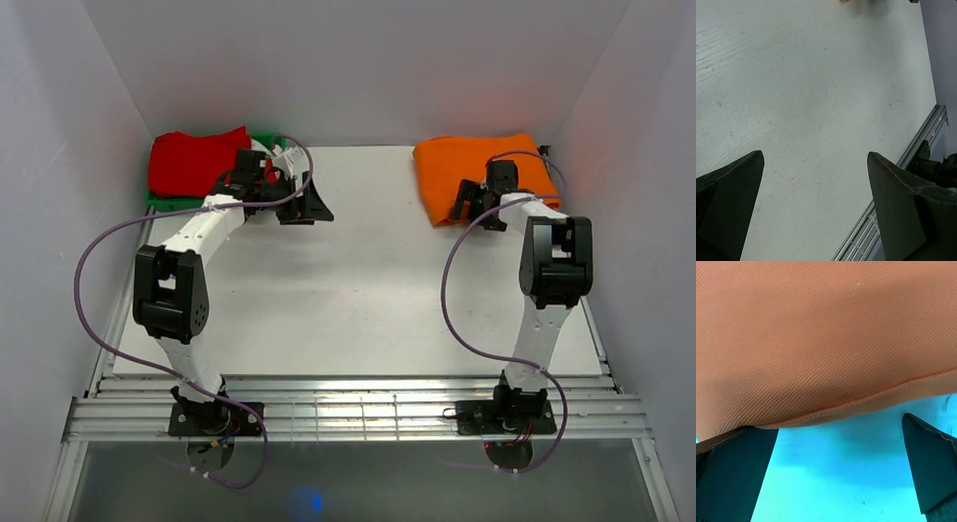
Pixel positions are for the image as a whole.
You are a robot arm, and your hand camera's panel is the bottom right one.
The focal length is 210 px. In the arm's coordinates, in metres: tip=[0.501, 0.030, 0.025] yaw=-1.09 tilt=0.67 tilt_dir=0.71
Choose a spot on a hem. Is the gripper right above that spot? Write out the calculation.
Hem: pixel (893, 389)
Where the gripper would land: (842, 415)
Gap right in the picture: about 0.034 m
Gap up in the picture: about 0.027 m
Picture right, in the arm's axes = (cos(yaw), sin(yaw)) = (cos(-1.09), sin(-1.09)) = (0.462, -0.887)
Picture up, in the arm's axes = (-sin(yaw), cos(yaw)) = (0.887, 0.462)
Move = gap right * picture right + gap up * picture up = 0.034 * (0.462, -0.887) + 0.027 * (0.887, 0.462) = (0.040, -0.018) m
Goal = tip + move = (0.501, 0.030) + (0.040, -0.018) = (0.541, 0.012) m
Length of the move = sqrt(0.040^2 + (-0.018)^2) = 0.044 m
Lined up (within 0.02 m)? 0.044 >= 0.02, so no
